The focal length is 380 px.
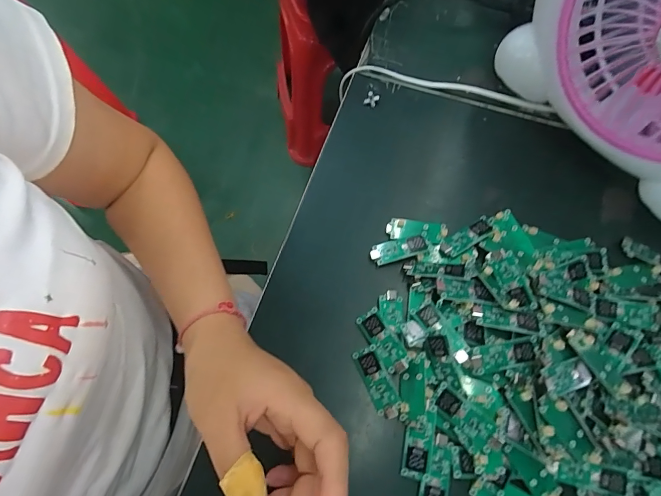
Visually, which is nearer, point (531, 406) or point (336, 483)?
point (336, 483)

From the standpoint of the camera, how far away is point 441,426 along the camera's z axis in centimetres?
26.9

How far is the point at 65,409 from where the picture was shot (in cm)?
17.7

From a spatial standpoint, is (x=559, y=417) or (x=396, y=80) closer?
(x=559, y=417)

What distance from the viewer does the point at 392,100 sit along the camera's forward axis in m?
0.387

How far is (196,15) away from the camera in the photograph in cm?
181.0

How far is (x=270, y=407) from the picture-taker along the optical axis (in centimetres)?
19.1

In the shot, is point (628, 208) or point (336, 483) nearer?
point (336, 483)

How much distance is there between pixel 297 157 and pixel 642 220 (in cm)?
99.2

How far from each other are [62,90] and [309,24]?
2.424 ft

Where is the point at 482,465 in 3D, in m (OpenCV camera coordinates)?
(0.100, 0.142, 0.245)

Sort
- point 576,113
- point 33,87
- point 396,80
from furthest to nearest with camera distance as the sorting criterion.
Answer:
point 396,80 > point 576,113 > point 33,87

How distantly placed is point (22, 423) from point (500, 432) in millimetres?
259

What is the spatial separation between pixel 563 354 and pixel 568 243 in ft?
0.327

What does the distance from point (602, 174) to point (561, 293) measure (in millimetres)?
136

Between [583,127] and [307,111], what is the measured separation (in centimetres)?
85.9

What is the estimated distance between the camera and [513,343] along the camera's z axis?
0.268 m

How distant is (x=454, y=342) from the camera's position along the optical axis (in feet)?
0.907

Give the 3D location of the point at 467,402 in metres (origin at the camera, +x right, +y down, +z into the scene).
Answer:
(0.095, 0.107, 0.261)

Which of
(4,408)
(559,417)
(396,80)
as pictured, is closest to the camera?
(4,408)

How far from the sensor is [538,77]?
1.158 ft

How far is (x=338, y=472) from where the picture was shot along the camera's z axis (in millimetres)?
167

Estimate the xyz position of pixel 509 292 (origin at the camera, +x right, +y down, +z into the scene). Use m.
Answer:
(0.140, 0.035, 0.294)
